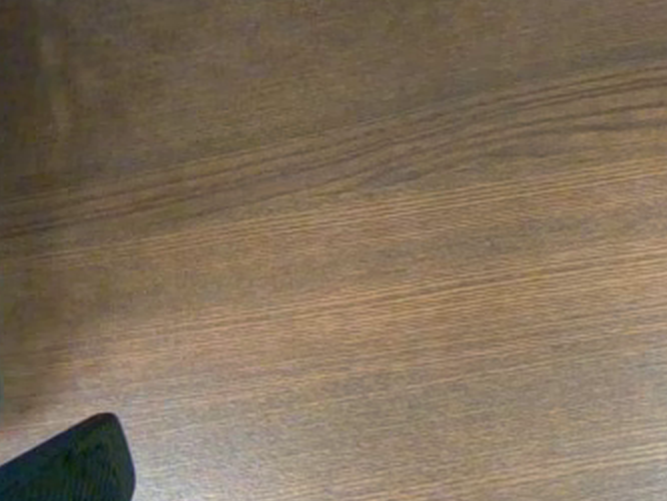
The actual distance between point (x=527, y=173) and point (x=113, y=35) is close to 0.25 m.
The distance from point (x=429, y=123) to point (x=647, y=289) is 0.15 m.
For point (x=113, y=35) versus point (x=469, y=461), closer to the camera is point (x=469, y=461).
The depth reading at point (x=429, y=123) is 0.35 m.
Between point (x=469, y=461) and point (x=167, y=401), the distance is 0.17 m.
